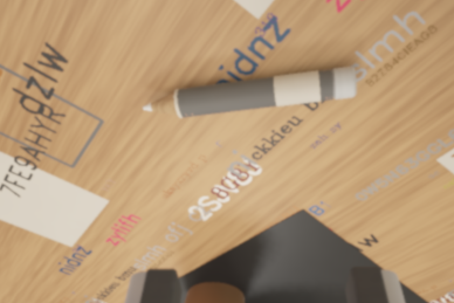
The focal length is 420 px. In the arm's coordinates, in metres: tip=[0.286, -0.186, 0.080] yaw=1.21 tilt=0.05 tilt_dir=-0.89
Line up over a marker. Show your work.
Marker: pixel (259, 93)
Spot straight below the gripper: (267, 65)
Gap right in the picture: about -0.004 m
Gap up in the picture: about -0.007 m
Picture right, in the arm's axes = (cos(yaw), sin(yaw)) = (cos(1.21), sin(1.21)) = (0.353, 0.936)
Picture up, in the arm's axes = (-sin(yaw), cos(yaw)) = (-0.936, 0.353)
Move = gap right * picture right + gap up * picture up = -0.004 * (0.353, 0.936) + (-0.007) * (-0.936, 0.353) = (0.005, -0.006) m
Goal = tip + move = (0.286, -0.186) + (0.005, -0.006) = (0.291, -0.192) m
Length of the move = sqrt(0.005^2 + (-0.006)^2) = 0.008 m
Already lined up (within 0.02 m)? 0.008 < 0.02, so yes
